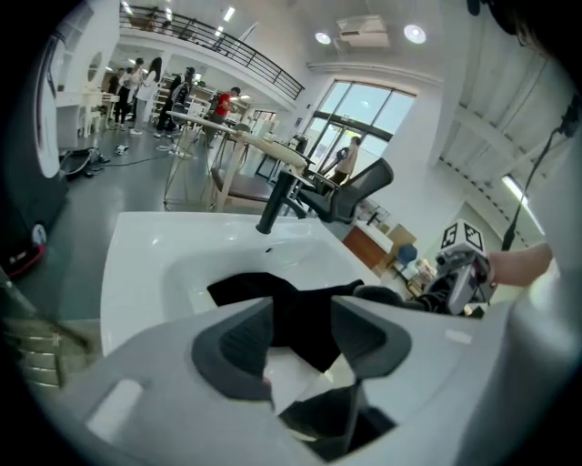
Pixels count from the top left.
Question: Could you work out the distance between point (350, 108) and point (324, 116)?
[A] 1.04 metres
[B] 4.50 metres
[C] 2.17 metres
Answer: A

Question: Could you work out the distance between point (195, 294) and point (256, 235)?
[A] 0.47 metres
[B] 0.14 metres
[C] 0.21 metres
[D] 0.31 metres
Answer: C

Question: Could you work out the distance between point (289, 131) and point (402, 168)?
[A] 16.01 metres
[B] 8.32 metres
[C] 4.32 metres
Answer: C

Question: Relative to the camera, is point (402, 168) nearer than point (195, 294)?
[A] No
[B] Yes
Answer: A

Question: Okay, point (350, 108) versus point (256, 235): which one's closer to the camera?
[A] point (256, 235)
[B] point (350, 108)
Answer: A

Question: From this vantage point, how far off is point (324, 116)?
[A] 4.27 metres
[B] 6.14 metres
Answer: A

Question: What depth does the camera see point (403, 177) at?
[A] 1.01 metres
[B] 1.69 metres
[C] 2.83 metres
[D] 0.61 metres
Answer: C

